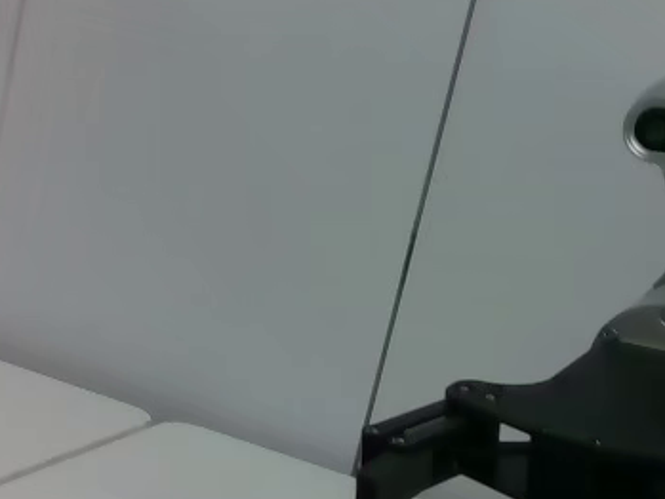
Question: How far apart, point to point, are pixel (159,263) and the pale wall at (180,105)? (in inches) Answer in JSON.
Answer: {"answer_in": 5.0}

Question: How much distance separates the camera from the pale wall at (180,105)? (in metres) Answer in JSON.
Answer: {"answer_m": 0.907}

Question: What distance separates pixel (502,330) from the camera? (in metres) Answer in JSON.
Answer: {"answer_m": 0.855}

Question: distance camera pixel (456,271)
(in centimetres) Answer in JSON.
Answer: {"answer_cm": 86.1}

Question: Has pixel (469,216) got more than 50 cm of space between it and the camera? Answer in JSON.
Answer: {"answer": true}

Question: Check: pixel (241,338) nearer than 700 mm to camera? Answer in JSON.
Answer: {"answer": false}

